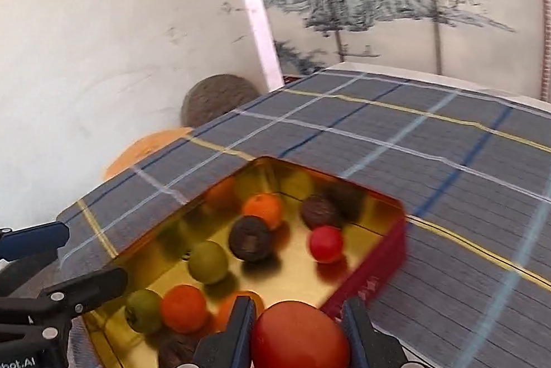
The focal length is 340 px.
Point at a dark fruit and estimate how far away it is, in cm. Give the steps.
Location: (250, 240)
Endpoints: (250, 216), (250, 262)
Apparent size = 262 - 216 = 46 px
True size ~ 3.9 cm
Distance = focal length * true size / apparent size = 340 * 3.9 / 46 = 28.8 cm
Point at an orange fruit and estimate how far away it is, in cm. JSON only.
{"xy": [185, 314], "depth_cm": 24.1}
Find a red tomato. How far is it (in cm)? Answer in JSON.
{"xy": [300, 352], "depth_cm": 9.0}
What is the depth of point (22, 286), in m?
1.368
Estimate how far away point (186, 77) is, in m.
1.591
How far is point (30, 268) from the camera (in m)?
1.393
